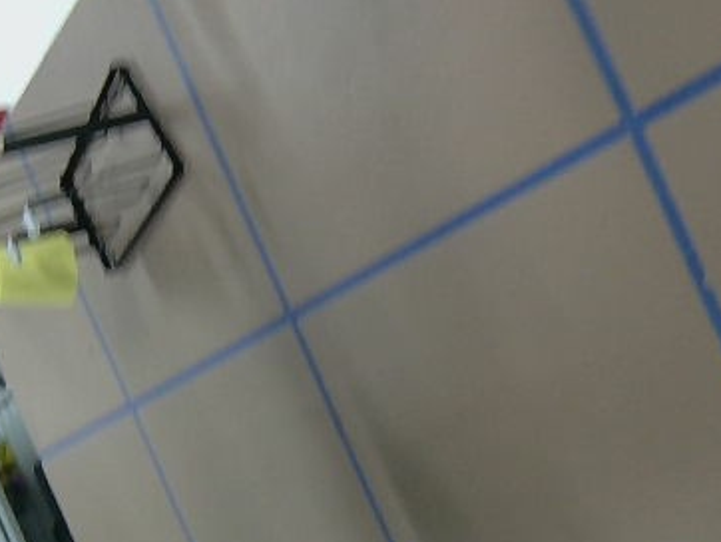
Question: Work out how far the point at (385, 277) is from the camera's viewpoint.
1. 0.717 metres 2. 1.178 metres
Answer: 1

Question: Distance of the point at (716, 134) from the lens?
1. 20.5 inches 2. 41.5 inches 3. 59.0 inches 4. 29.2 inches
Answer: 1

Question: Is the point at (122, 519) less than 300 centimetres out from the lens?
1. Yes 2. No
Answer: 1

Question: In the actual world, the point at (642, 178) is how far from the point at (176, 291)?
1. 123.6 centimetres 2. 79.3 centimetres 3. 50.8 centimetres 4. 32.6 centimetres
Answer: 3

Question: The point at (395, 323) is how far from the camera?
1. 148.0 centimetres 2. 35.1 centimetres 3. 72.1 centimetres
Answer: 3

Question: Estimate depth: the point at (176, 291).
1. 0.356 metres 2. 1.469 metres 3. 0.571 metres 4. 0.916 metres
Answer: 4

